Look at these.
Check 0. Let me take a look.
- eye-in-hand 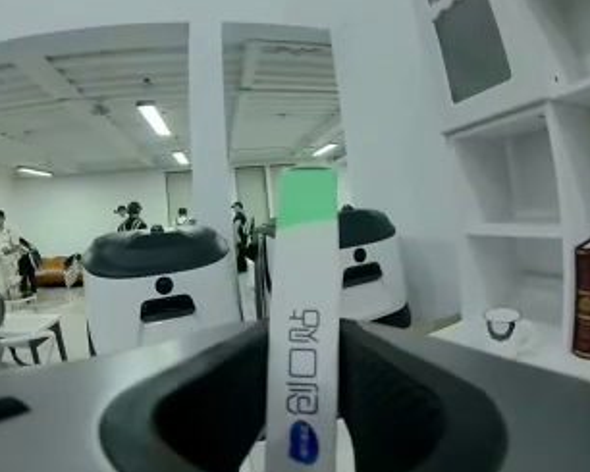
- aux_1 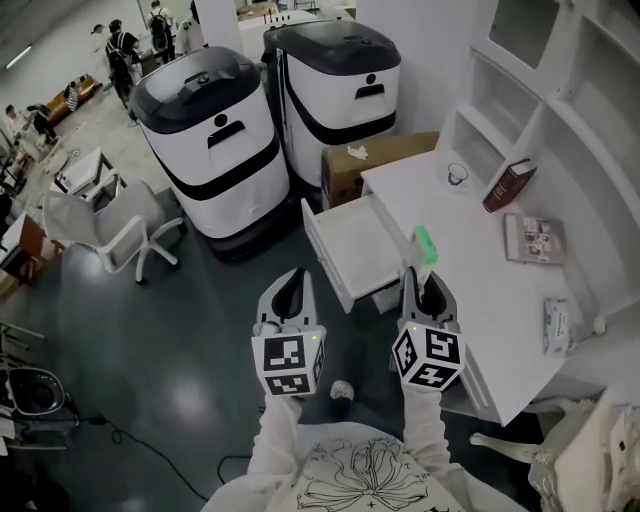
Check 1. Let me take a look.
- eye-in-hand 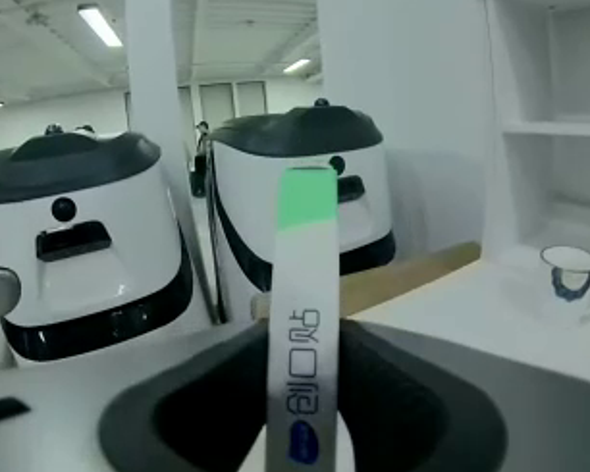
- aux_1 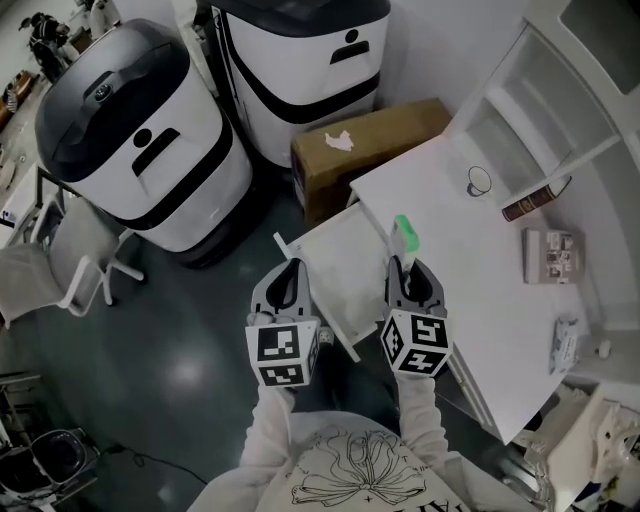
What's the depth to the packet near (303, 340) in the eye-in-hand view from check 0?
10.2 centimeters
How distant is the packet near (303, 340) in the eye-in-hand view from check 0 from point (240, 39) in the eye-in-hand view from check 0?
226.3 centimeters
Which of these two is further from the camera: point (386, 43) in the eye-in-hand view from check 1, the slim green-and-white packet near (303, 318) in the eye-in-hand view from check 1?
point (386, 43) in the eye-in-hand view from check 1
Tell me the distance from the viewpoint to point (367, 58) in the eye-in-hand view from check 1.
104.6 centimeters
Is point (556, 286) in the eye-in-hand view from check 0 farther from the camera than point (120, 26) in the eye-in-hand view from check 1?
nope
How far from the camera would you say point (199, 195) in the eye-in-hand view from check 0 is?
167.9 centimeters
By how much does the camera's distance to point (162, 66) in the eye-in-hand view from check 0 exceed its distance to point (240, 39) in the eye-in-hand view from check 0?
68.9 centimeters
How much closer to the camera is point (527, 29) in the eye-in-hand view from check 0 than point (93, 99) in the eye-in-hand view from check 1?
359.6 centimeters
